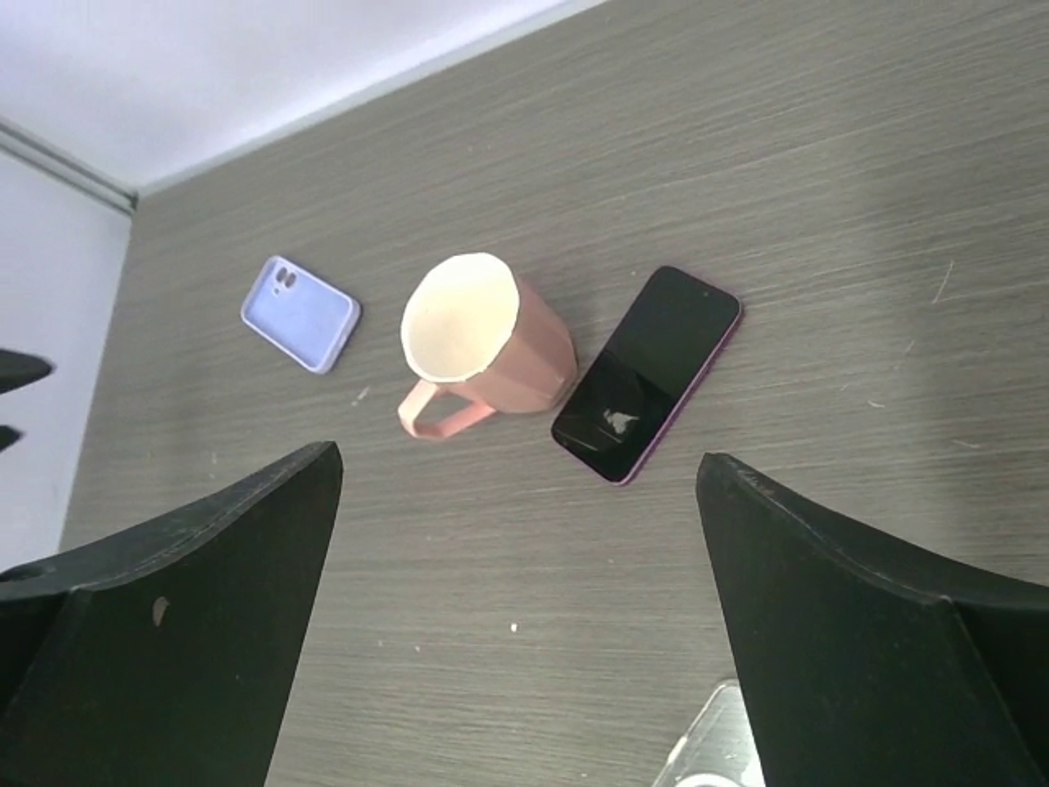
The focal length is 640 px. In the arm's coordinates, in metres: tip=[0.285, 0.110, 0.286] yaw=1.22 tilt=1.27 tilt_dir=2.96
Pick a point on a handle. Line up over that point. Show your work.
Handle: pixel (423, 399)
Going straight down, the gripper lands at: (743, 568)
Offset right in the image: about -0.159 m
Offset up in the image: about 0.099 m
Image right, in the arm's axes = (cos(yaw), sin(yaw)) = (cos(1.22), sin(1.22)) = (0.344, 0.939)
Image up, in the arm's axes = (-sin(yaw), cos(yaw)) = (-0.939, 0.344)
Move = offset right * image right + offset up * image up = -0.159 * (0.344, 0.939) + 0.099 * (-0.939, 0.344) = (-0.148, -0.115) m
Target = tip + move = (0.285, 0.110) + (-0.148, -0.115) = (0.137, -0.005) m
Distance to move = sqrt((-0.148)^2 + (-0.115)^2) = 0.187 m
Lined up already (within 0.02 m)? 0.187 >= 0.02, so no
